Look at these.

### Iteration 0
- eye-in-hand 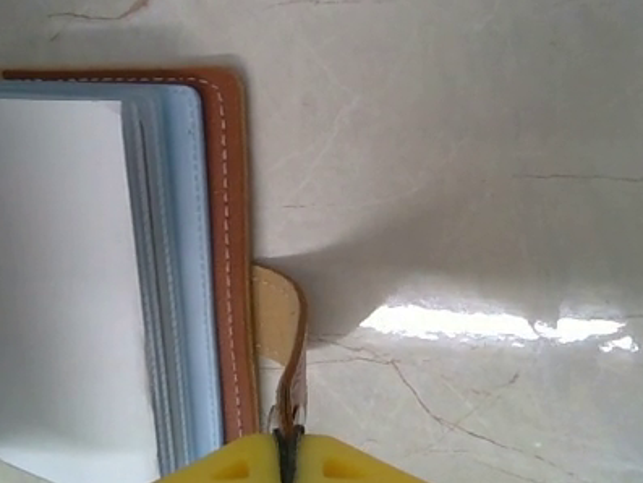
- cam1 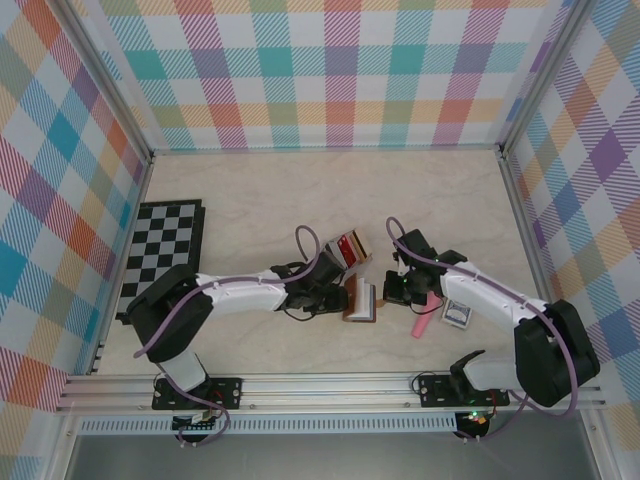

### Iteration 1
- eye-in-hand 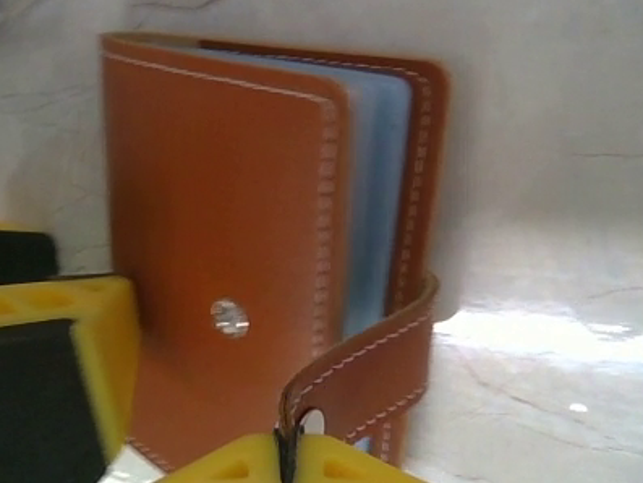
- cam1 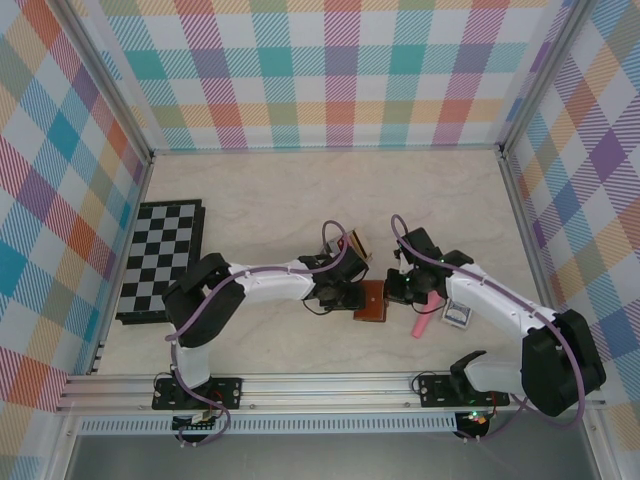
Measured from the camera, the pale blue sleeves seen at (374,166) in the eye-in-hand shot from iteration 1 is 0.120 m away.
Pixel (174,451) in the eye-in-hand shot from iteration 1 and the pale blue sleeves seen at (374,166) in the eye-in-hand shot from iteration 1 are 0.090 m apart.
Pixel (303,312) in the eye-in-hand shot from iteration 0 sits 0.134 m from the camera.
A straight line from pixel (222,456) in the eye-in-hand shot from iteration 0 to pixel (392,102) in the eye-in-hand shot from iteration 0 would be 0.068 m long.
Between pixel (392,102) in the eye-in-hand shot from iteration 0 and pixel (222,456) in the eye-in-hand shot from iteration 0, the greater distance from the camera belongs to pixel (392,102) in the eye-in-hand shot from iteration 0.
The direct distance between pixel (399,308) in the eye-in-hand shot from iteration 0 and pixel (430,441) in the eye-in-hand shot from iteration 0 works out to 0.031 m.
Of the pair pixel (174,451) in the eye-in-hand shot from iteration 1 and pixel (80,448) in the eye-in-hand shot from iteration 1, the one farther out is pixel (174,451) in the eye-in-hand shot from iteration 1.
